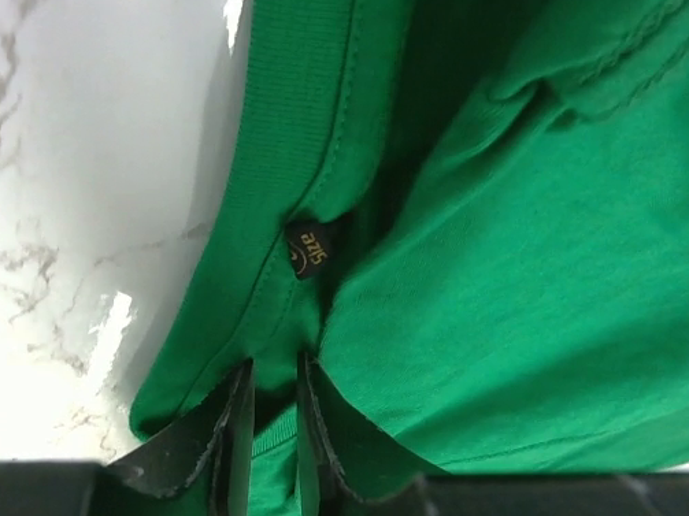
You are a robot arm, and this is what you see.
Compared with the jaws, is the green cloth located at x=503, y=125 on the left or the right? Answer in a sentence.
To center on the green cloth located at x=503, y=125, the arm must translate right.
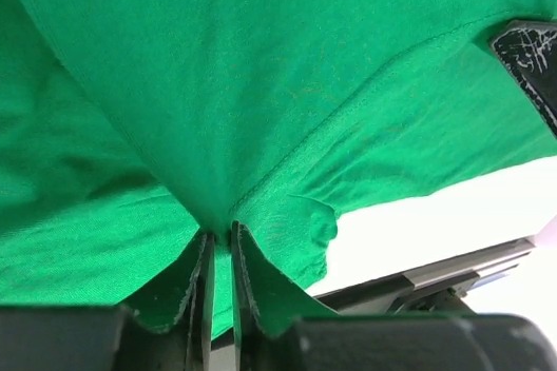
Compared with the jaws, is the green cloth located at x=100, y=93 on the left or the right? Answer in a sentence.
To center on the green cloth located at x=100, y=93, the arm must translate left.
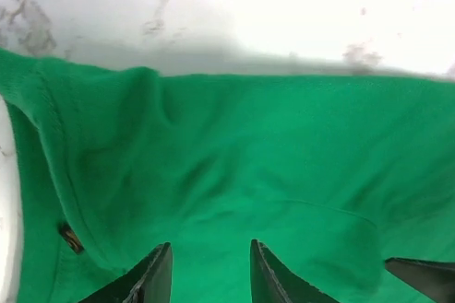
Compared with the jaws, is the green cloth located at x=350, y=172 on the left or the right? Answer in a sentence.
To center on the green cloth located at x=350, y=172, the arm must translate right.
